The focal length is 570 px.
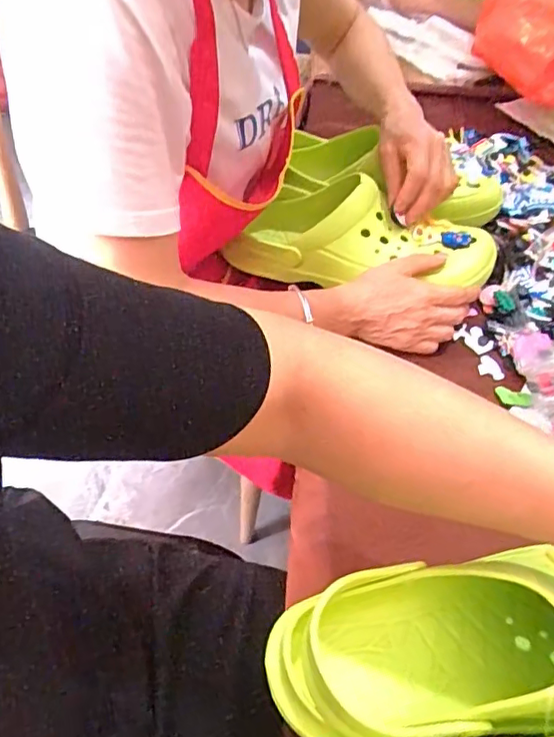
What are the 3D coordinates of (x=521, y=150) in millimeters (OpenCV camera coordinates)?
(346, -309, 802)

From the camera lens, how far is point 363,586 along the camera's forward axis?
0.363 m

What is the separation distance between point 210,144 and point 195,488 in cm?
80.6

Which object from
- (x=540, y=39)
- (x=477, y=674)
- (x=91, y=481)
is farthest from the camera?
(x=91, y=481)

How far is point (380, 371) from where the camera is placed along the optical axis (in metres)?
0.309

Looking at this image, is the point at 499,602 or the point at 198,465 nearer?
the point at 499,602

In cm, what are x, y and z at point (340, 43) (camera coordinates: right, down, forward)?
(7.7, -39.6, 69.0)

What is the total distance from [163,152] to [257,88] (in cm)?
14.9

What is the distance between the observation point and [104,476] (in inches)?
45.28

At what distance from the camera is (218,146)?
1.576ft

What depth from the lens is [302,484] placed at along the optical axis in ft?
1.584

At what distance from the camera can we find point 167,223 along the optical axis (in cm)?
42.3

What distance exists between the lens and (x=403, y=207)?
1.869ft

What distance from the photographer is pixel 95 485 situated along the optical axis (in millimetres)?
1148

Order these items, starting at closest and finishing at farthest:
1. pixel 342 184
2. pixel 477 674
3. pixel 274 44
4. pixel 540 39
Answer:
1. pixel 477 674
2. pixel 274 44
3. pixel 342 184
4. pixel 540 39

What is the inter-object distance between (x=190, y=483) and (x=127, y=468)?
131 millimetres

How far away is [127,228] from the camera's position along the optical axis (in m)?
0.405

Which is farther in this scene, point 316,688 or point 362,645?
point 362,645

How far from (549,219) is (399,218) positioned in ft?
0.761

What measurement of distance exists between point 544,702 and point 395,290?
1.155ft

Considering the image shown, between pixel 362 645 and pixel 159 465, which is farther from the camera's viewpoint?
pixel 159 465

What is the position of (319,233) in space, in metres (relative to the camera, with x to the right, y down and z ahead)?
(0.043, -0.138, 0.579)

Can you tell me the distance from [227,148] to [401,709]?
1.448ft
